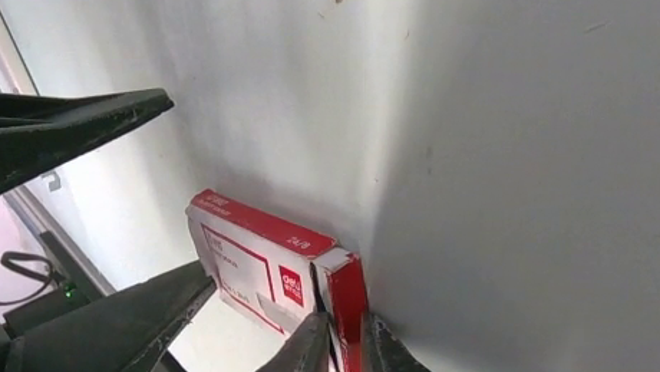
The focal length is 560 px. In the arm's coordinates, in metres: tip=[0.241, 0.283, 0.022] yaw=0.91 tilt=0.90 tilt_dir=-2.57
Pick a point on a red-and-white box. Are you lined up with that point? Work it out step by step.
Red-and-white box: at (279, 272)
Where the gripper would land, going straight down: (343, 322)
Gap right in the picture ≈ -0.020 m
Gap up in the picture ≈ 0.008 m
Picture right, in the arm's axes = (cos(yaw), sin(yaw)) = (cos(0.91), sin(0.91)) = (0.614, 0.790)
Picture up, in the arm's axes = (-sin(yaw), cos(yaw)) = (-0.790, 0.614)
Move = gap right × picture right + gap up × picture up = -0.020 × (0.614, 0.790) + 0.008 × (-0.790, 0.614) = (-0.019, -0.011) m
Target = tip + move = (0.241, 0.283) + (-0.019, -0.011) = (0.222, 0.272) m
Distance to move = √((-0.019)² + (-0.011)²) = 0.022 m
Lined up (within 0.02 m)? 0.022 ≥ 0.02, so no
